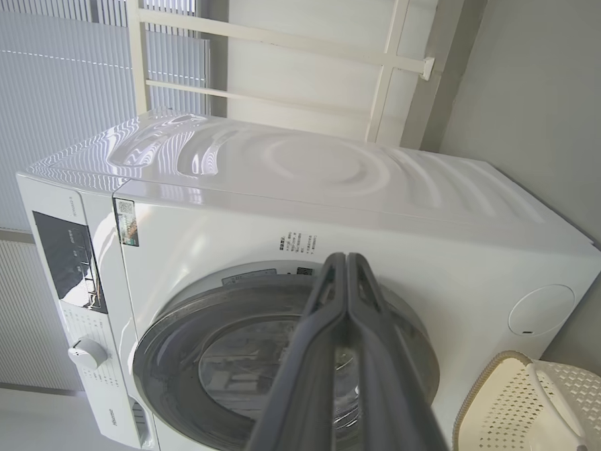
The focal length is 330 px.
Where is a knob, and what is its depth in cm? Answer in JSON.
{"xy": [87, 353], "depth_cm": 50.4}
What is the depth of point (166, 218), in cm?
39.7
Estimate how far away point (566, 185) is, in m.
0.575
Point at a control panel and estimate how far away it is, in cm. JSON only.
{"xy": [68, 262], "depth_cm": 43.9}
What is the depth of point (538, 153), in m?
0.646
